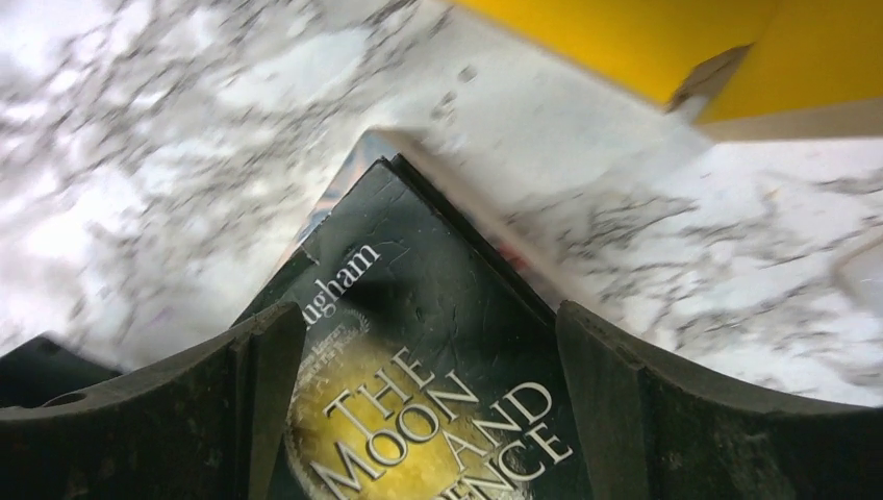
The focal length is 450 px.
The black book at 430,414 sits 0.044 meters from the gripper's fingertips.
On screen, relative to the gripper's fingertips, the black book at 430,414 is lower.
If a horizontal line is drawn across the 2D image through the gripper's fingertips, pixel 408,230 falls above it.
